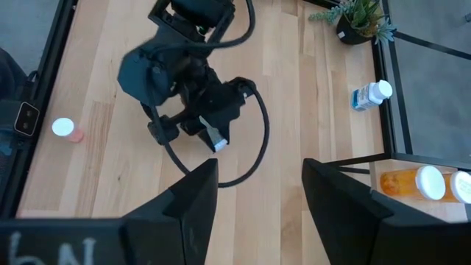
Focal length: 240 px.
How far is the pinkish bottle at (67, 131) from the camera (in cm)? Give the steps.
Physical size ≈ 2.5 cm
Edges: (64, 138), (72, 121)
Size in pixels = sqrt((72 - 64)^2 + (138 - 121)^2) = 19 px
Depth = focal length * physical size / size in pixels = 240 * 2.5 / 19 = 31.6 cm
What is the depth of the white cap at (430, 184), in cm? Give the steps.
Physical size ≈ 4.5 cm
Edges: (430, 165), (430, 199)
Size in pixels = 199 - 165 = 34 px
Depth = focal length * physical size / size in pixels = 240 * 4.5 / 34 = 31.8 cm
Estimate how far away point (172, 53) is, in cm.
26.4
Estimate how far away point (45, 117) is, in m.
0.384
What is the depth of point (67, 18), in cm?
42.6
